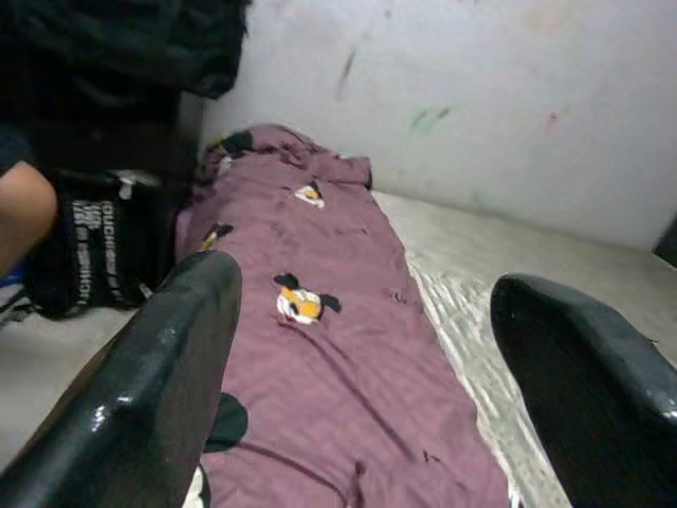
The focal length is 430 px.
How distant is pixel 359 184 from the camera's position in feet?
4.287

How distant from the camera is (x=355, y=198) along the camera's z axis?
122.0 centimetres

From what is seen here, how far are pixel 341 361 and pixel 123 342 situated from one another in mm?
597

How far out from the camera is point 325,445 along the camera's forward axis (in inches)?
20.04

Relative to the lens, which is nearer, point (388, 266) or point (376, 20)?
point (388, 266)

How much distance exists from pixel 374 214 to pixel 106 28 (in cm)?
71.6

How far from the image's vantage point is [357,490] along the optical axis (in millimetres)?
437

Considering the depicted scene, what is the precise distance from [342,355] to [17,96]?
0.865 meters

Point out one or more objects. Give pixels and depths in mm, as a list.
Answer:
- blanket (339, 360): 642 mm

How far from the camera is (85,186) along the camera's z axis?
99.1 centimetres

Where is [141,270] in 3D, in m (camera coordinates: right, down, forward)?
(-0.525, 0.052, 1.144)

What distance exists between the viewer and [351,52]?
1.267m

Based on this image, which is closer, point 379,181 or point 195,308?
point 195,308

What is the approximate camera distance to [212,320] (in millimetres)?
79

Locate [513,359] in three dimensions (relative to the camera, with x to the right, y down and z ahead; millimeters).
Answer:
(38, 24, 94)

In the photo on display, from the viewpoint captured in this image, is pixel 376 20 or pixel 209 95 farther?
pixel 376 20

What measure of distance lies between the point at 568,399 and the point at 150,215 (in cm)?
113.1

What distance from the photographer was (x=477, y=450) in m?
0.549
